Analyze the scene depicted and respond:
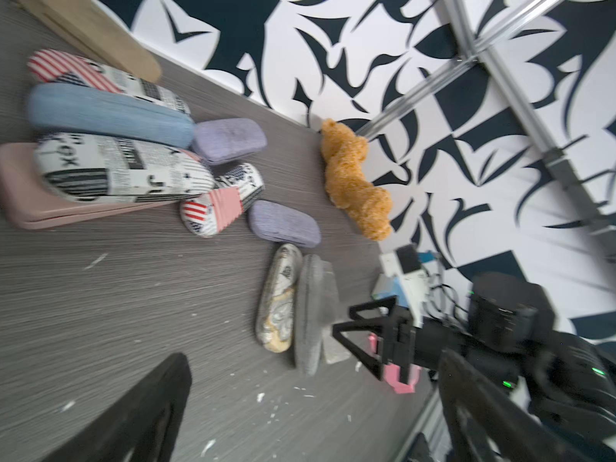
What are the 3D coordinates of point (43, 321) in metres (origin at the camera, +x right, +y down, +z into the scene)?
(-0.224, 0.071, 0.220)

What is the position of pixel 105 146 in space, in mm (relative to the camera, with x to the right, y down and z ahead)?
(-186, -73, 234)

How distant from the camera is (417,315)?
31.9 cm

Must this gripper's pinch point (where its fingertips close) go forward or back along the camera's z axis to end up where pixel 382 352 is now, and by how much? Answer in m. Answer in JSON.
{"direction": "forward", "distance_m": 0.204}

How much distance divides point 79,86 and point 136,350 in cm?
24.7

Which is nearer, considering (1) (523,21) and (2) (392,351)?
(2) (392,351)

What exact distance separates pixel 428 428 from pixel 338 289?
1.201 feet

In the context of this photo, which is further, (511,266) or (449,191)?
(449,191)

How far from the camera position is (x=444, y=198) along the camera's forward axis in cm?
73.0

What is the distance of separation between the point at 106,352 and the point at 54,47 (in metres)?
0.337

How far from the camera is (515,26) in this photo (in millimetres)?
601

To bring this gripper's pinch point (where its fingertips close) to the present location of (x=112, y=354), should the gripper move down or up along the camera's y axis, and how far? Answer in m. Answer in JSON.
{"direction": "down", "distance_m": 0.061}

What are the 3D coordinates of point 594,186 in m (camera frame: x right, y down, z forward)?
(0.591, -0.086, 0.529)

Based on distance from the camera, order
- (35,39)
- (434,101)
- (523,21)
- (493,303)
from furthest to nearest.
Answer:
1. (434,101)
2. (523,21)
3. (35,39)
4. (493,303)

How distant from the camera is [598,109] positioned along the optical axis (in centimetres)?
52.4

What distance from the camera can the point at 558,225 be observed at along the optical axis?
57.7 centimetres

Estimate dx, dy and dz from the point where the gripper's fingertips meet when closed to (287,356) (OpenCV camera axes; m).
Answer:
(-0.031, 0.129, 0.298)

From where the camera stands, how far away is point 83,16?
0.303 meters

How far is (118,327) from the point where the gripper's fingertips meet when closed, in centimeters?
24.9

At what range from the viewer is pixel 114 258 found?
0.901 feet

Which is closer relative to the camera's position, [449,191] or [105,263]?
[105,263]

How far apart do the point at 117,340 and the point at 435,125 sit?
0.841 meters

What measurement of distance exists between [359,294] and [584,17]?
0.739m

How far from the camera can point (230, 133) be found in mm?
418

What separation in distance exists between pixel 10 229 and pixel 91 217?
0.056 m

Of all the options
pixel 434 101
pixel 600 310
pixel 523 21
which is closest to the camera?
pixel 600 310

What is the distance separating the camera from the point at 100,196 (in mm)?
233
